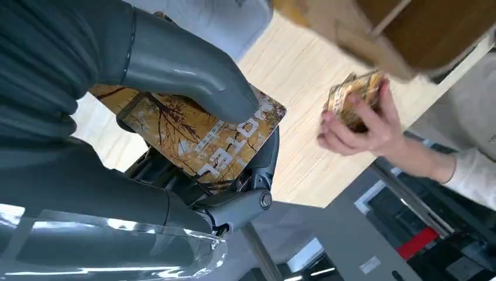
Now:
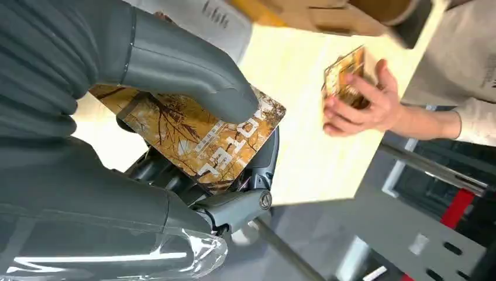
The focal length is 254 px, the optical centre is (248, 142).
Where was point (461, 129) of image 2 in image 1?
[452, 176]
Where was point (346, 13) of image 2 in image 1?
[373, 45]
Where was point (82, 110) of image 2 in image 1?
hidden
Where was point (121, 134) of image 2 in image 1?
hidden
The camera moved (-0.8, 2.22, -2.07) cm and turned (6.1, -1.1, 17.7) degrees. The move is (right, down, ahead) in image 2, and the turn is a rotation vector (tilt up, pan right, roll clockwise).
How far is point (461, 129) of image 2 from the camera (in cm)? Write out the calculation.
In image 1: (452, 176)
Lens distortion: small
With the camera's turn undone = (452, 176) rotated by (-6.1, 1.1, -17.7) degrees = (466, 138)
Shift in y = 138 − 129 = 9 px, too small to triangulate
Estimated depth ≈ 56.6 cm
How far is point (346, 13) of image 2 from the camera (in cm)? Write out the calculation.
In image 1: (373, 45)
Lens distortion: small
With the camera's turn undone = (373, 45) rotated by (-6.1, 1.1, -17.7) degrees = (343, 41)
Shift in y = 41 − 13 = 28 px
Pixels from centre = 41 − 142 = -101 px
Depth = (focal length × move down − pixels from centre × move ahead) / shift = (254 × 2.22 − (-101) × (-2.07)) / 28 = (563.88 − 209.07) / 28 = 354.81 / 28 = 12.7 cm
